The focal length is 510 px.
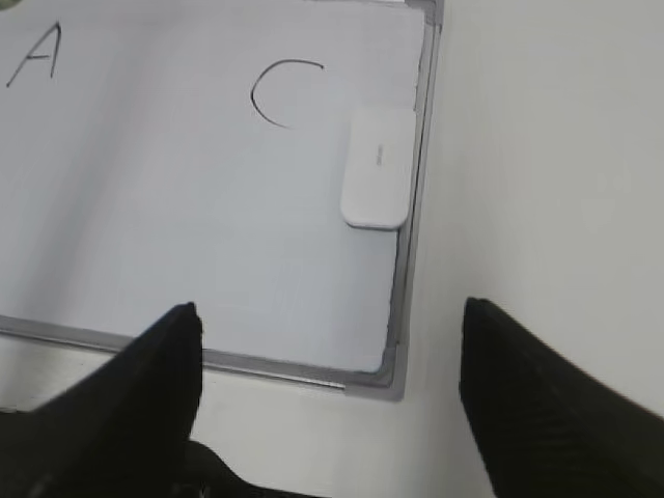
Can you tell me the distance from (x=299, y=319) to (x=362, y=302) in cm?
5.6

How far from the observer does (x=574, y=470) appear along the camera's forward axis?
0.234 feet

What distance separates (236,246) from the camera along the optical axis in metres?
0.466

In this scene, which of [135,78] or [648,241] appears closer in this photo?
[648,241]

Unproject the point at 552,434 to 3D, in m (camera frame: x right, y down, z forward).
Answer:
(0.033, 0.031, 0.078)

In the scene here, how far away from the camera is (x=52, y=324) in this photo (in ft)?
1.462

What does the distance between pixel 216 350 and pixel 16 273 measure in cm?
20.5

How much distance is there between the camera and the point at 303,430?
402mm

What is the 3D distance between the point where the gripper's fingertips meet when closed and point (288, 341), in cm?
31.4

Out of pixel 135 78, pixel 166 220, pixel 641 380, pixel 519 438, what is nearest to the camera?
pixel 519 438

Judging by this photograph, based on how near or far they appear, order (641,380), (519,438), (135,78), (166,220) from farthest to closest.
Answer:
(135,78) > (166,220) > (641,380) > (519,438)

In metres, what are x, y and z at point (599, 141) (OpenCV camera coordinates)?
(0.256, -0.086, 0.496)

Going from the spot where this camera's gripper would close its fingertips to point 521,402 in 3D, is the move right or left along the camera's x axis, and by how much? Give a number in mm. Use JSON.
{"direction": "right", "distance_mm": 34}

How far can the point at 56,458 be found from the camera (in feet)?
0.209

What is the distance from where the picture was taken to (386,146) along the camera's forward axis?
0.476 meters

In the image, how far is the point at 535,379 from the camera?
8.5 centimetres

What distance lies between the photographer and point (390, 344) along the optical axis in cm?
41.5

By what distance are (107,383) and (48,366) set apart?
414mm

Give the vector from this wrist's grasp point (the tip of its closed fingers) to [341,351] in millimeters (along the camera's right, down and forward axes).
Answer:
(7, 73, 295)

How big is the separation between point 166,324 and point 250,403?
0.333 metres

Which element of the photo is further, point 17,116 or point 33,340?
point 17,116

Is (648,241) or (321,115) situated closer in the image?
(648,241)

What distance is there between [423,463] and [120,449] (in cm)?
35.6

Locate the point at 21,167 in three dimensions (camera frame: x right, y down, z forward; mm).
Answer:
(-314, -63, 516)

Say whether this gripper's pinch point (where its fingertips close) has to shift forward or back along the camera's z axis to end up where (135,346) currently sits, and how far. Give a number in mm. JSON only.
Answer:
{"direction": "back", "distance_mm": 25}

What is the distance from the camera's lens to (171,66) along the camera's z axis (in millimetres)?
559

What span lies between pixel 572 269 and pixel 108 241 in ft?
1.371
